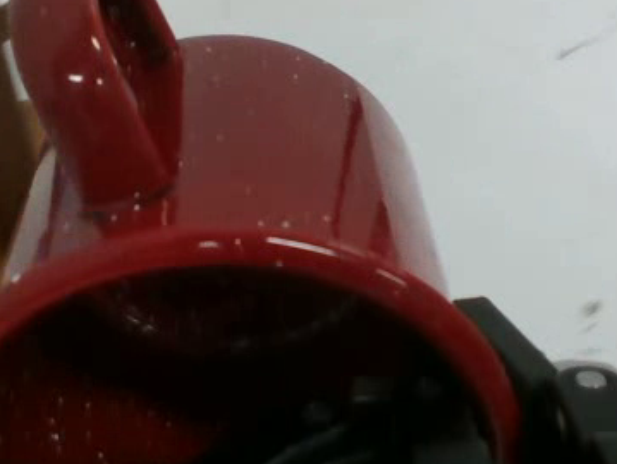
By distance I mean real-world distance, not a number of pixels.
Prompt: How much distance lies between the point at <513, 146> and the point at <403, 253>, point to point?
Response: 33.5 centimetres.

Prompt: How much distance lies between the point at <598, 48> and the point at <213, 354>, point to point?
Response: 34.3 centimetres.

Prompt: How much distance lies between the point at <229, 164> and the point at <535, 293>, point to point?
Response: 30.3 centimetres.

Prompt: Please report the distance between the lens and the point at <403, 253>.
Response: 14.7 centimetres.

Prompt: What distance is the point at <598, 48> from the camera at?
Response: 50.6 centimetres.

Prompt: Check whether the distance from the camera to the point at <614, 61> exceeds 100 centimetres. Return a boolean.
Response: False

